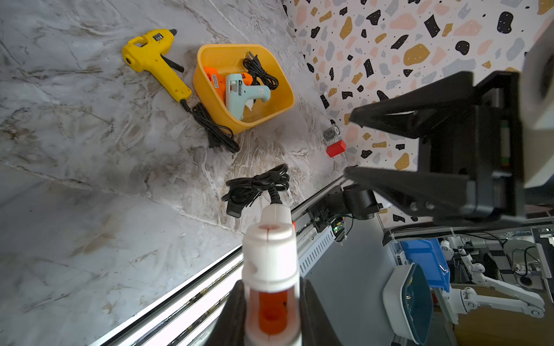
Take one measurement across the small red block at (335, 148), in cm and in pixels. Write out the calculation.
Real size ≈ 6.5 cm
Edges: (327, 153), (345, 144)
Size in the image = sqrt((345 - 327)^2 + (153 - 144)^2) = 20 px
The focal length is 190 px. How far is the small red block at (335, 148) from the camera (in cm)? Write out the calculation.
Distance from the camera = focal length * real size / size in the image = 190 * 6.5 / 20 = 61.8 cm
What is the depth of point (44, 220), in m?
0.218
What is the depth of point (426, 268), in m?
0.833
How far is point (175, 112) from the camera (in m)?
0.352
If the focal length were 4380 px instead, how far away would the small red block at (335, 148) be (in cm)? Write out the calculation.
Distance from the camera = focal length * real size / size in the image = 4380 * 6.5 / 20 = 1423.5 cm
